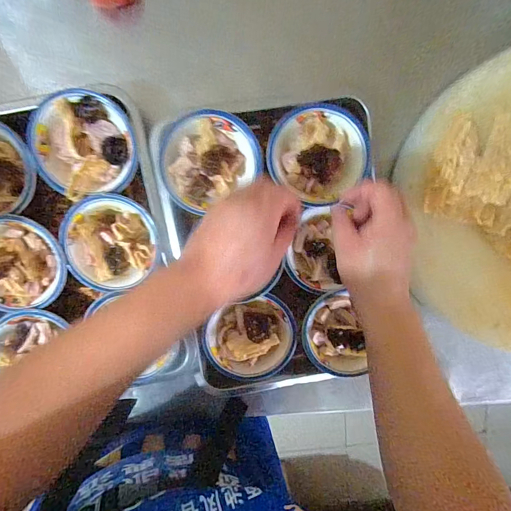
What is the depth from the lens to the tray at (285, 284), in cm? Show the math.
Opposite edges: (259, 110), (259, 390)
True size across the view ≈ 38.3 cm
Size in pixels = 390 - 110 = 280 px
Focal length ≈ 330 px
Depth = focal length * true size / size in pixels = 330 * 38.3 / 280 = 45.1 cm
